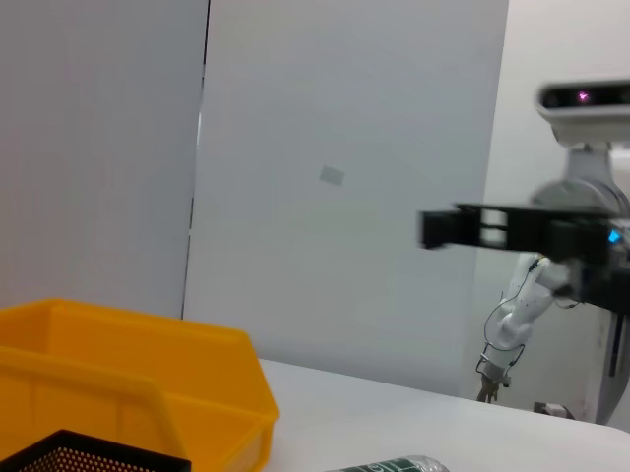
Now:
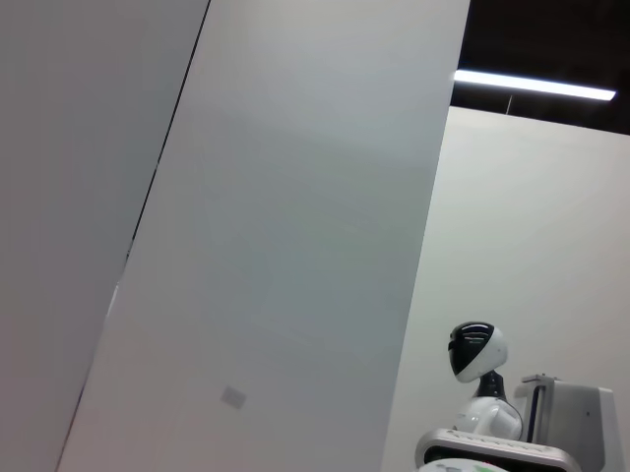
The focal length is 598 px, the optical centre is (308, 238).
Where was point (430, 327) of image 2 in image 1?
[528, 97]
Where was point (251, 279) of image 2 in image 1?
[330, 57]
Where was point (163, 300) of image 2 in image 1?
[248, 92]
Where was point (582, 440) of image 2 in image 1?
out of view
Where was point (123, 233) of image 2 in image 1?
[196, 29]
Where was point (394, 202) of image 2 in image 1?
out of view
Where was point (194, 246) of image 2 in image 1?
[267, 31]
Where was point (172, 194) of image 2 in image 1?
out of view
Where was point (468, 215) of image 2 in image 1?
out of view
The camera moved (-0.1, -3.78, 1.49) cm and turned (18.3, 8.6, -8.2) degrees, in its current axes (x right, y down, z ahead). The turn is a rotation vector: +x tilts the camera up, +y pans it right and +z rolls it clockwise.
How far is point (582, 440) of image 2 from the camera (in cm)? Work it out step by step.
Match in image 1: out of view, so can't triangulate
Depth by eye ≈ 179.7 cm
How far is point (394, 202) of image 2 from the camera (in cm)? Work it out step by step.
Match in image 1: out of view, so can't triangulate
Depth by eye ≈ 85.9 cm
